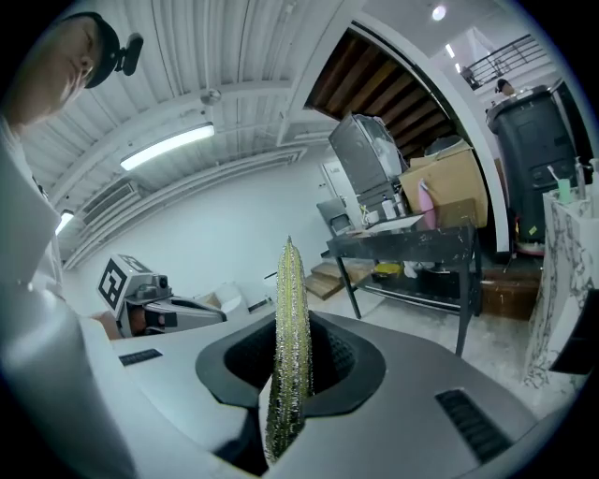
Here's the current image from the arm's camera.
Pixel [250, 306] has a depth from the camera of 2460 mm.
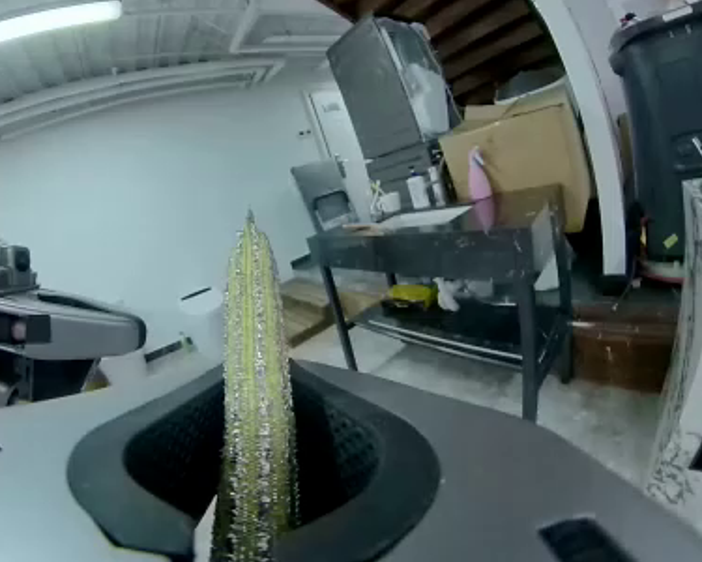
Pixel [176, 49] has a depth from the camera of 1762 mm.
